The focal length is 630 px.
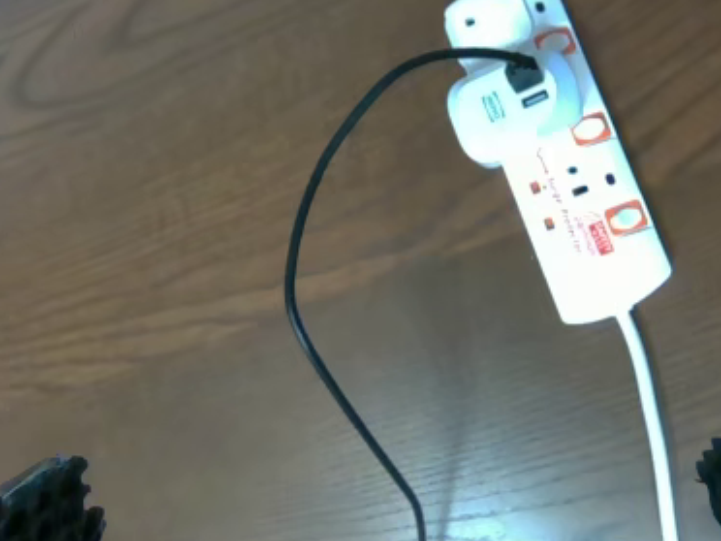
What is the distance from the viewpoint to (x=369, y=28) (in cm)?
42.1

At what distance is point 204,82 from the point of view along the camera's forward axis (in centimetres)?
46.4

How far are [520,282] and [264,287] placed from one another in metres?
0.18

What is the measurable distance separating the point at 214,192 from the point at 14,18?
0.814 ft

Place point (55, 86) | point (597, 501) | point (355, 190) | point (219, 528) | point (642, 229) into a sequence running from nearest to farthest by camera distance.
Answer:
point (642, 229) → point (597, 501) → point (355, 190) → point (219, 528) → point (55, 86)

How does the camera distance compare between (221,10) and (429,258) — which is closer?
(429,258)

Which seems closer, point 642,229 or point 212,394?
point 642,229

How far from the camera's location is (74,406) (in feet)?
1.65

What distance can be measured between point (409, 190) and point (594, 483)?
21.2cm

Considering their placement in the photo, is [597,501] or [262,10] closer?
[597,501]

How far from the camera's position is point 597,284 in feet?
1.14

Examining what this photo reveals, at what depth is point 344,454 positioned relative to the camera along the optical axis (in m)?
0.43

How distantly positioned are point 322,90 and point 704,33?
0.24 metres

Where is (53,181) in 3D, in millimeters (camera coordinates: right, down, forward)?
(-247, -72, 511)

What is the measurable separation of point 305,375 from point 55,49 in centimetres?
33.6

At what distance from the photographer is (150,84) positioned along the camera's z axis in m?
0.48

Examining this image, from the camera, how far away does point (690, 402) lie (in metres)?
0.36

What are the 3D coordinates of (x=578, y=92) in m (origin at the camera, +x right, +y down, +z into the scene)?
(0.116, -0.095, 0.330)

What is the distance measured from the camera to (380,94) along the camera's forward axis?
1.330 feet

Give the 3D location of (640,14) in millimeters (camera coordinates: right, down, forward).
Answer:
(167, -152, 365)

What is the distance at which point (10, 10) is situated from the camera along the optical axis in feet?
1.73

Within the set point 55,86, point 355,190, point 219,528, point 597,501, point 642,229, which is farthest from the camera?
point 55,86

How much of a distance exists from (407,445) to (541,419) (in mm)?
87
